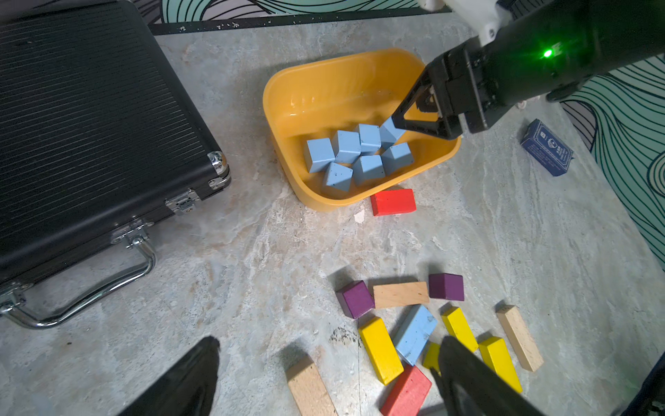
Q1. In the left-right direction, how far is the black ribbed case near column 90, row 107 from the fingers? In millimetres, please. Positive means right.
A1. -210

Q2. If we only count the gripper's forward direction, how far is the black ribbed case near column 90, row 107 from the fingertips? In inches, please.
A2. 6.3

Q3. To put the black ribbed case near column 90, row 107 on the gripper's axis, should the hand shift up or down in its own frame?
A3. up

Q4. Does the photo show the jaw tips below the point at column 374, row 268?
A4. yes

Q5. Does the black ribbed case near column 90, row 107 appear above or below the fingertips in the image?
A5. above

